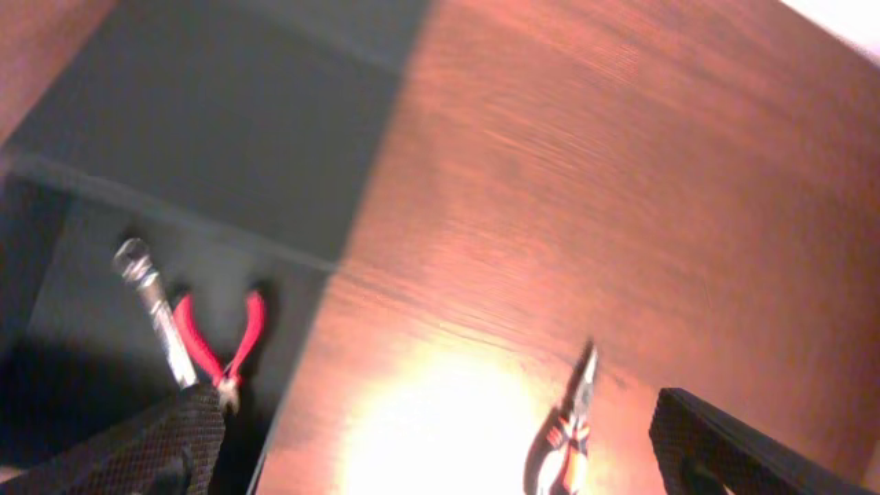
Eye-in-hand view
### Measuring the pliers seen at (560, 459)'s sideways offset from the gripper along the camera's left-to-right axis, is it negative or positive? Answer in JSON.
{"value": "positive"}

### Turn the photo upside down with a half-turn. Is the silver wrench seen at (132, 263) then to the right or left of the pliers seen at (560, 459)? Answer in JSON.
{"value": "right"}

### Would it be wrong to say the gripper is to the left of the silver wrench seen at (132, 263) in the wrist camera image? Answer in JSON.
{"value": "yes"}

